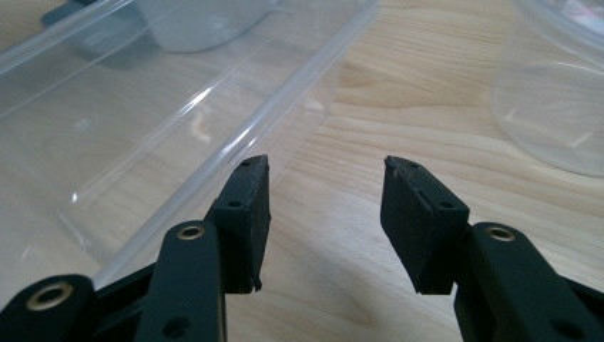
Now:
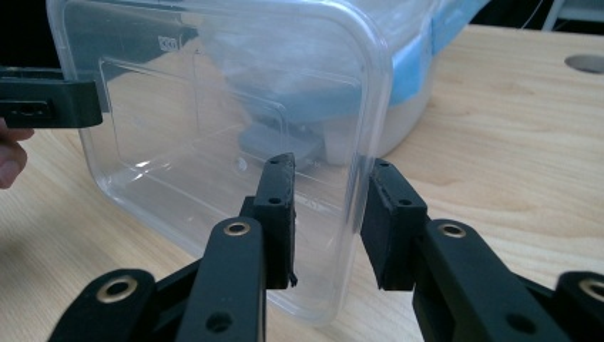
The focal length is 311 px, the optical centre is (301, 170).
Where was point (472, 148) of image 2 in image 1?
[330, 28]
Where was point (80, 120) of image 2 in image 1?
moved
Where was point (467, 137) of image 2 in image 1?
[329, 16]
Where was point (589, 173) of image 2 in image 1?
[439, 45]
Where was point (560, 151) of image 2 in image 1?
[419, 26]
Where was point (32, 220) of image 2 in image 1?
out of view
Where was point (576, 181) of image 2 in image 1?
[424, 54]
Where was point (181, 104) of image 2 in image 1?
out of view
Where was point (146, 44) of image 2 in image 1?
out of view
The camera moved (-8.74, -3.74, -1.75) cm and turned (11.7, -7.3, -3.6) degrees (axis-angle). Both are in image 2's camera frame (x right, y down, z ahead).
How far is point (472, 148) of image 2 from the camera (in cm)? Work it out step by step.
Match in image 1: (330, 28)
Lens distortion: small
Corrected for the turn = (330, 28) rotated by (-11.7, 7.3, 3.6) degrees = (374, 100)
Parallax in x = 374 − 472 = -98 px
Pixels from centre = 374 − 301 = 73 px
Depth = (focal length × move right − pixels from centre × move ahead) ÷ parallax = (311 × (-8.74) − 73 × (-1.75)) ÷ (-98) = (-2718.14 − (-127.75)) ÷ (-98) = -2590.39 ÷ (-98) = 26.4 cm
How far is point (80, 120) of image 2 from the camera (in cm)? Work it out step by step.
Match in image 1: it moved, so can't triangulate
Estimated depth ≈ 15.4 cm
